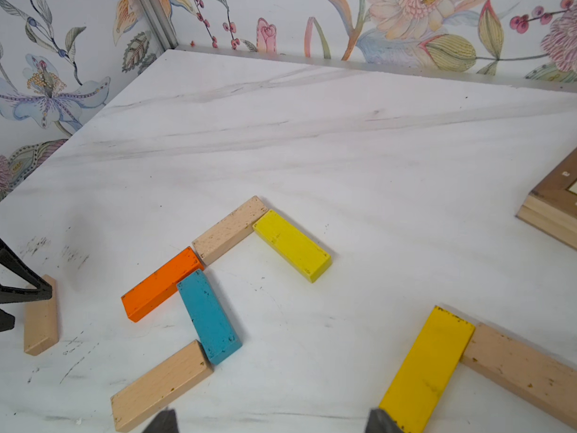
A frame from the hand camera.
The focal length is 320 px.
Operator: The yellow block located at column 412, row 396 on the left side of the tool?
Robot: No.
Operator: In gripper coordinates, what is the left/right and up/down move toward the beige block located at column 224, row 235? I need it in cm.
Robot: left by 5.1, then down by 5.2
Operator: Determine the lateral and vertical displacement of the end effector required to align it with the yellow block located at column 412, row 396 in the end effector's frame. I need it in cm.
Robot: right by 10.0, then down by 9.7
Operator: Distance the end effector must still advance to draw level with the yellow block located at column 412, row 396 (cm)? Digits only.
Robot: 9.4
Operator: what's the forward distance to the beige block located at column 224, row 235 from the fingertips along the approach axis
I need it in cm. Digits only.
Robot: 25.1
